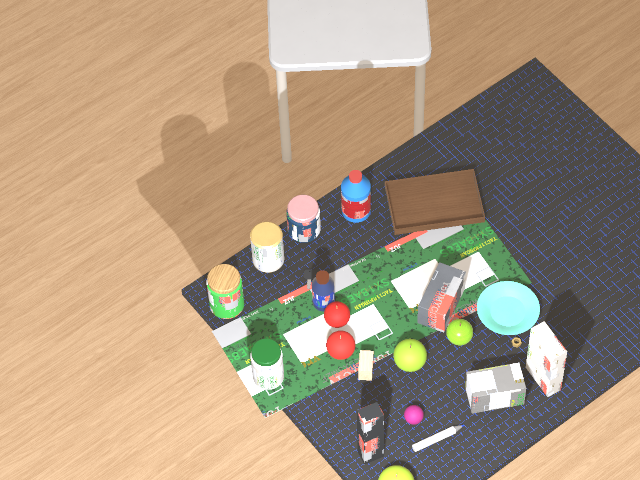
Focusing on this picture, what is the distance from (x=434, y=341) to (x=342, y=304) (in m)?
0.224

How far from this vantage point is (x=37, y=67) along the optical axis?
580.2 cm

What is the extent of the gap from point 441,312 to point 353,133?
142.2cm

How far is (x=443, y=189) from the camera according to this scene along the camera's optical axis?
4.577 m

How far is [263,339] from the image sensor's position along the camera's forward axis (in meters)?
4.233

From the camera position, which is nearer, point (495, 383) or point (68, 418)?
point (495, 383)

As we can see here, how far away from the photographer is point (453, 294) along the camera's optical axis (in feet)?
14.222

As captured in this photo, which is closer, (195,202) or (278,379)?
(278,379)

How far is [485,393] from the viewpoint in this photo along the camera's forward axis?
419.8 cm

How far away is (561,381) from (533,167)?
0.606 metres

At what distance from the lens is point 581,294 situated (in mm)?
4416

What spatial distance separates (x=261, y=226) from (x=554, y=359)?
29.48 inches

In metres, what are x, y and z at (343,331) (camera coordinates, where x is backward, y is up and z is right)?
(-4.316, -0.204, 0.053)

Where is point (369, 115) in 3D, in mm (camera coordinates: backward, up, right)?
(-5674, 366, 145)

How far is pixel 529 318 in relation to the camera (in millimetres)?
4371

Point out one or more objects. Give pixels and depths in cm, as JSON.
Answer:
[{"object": "box", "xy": [441, 297], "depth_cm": 433.1}]

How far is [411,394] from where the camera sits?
4287 mm

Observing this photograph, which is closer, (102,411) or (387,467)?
(387,467)
